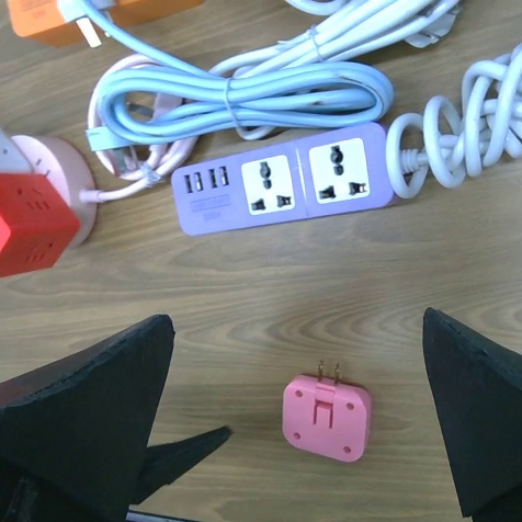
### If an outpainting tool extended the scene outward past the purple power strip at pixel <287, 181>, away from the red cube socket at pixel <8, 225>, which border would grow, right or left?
right

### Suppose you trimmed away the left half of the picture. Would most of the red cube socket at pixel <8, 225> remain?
no

